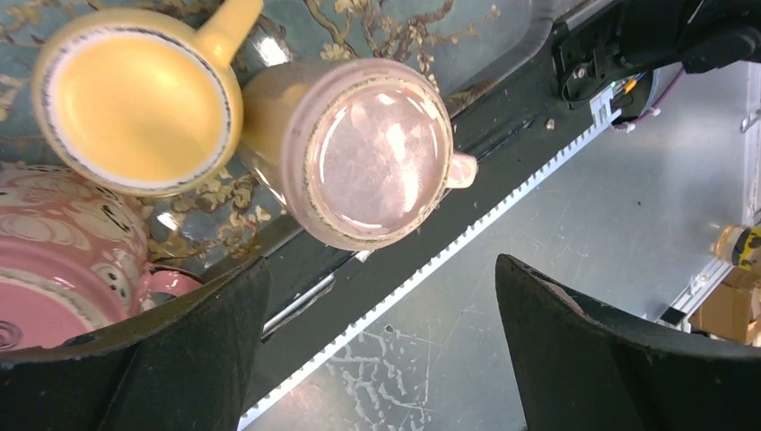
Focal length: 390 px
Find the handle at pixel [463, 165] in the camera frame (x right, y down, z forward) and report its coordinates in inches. [1.7, -1.1, 8.4]
